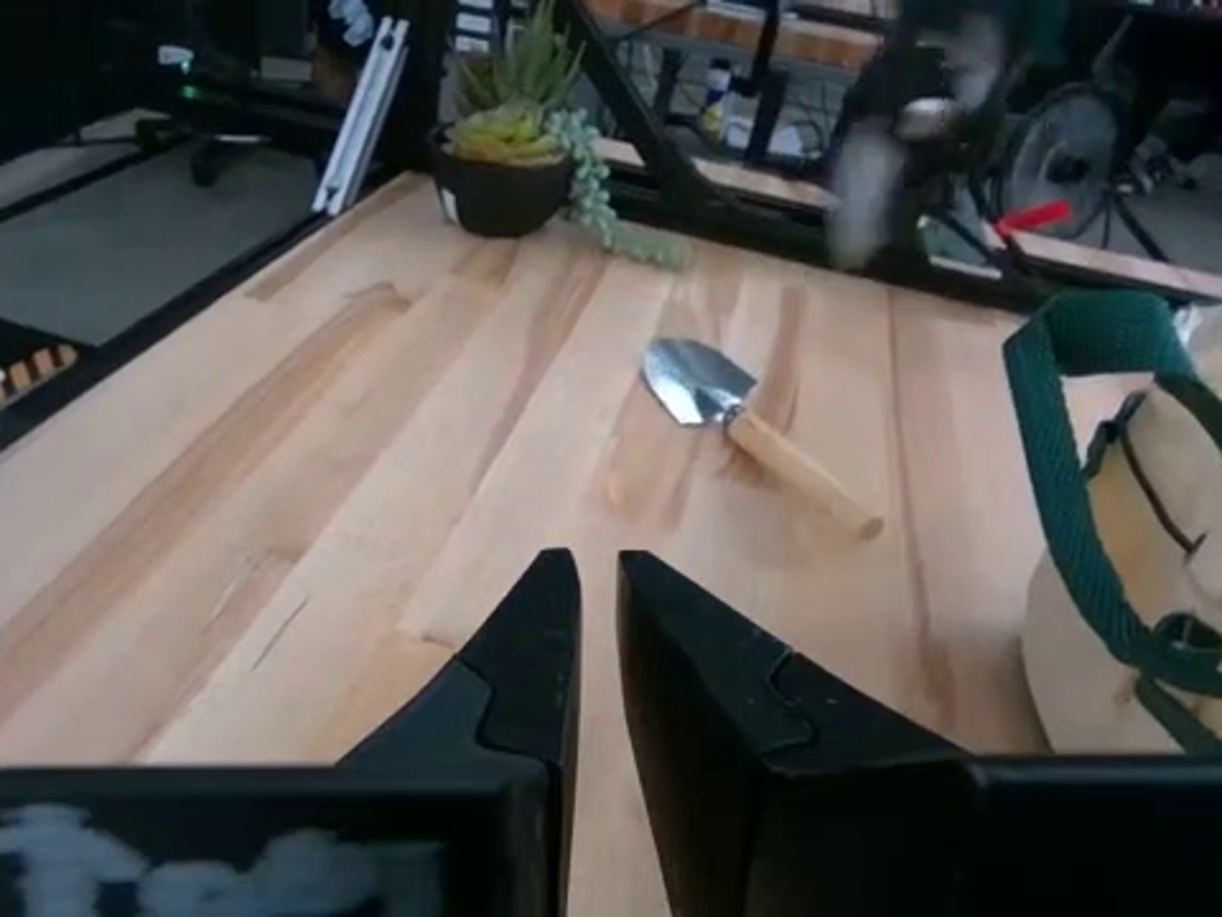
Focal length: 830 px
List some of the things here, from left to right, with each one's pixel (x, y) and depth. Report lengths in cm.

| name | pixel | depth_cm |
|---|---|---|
| potted succulent plant | [515, 156] | 52.0 |
| garden trowel | [688, 378] | 44.6 |

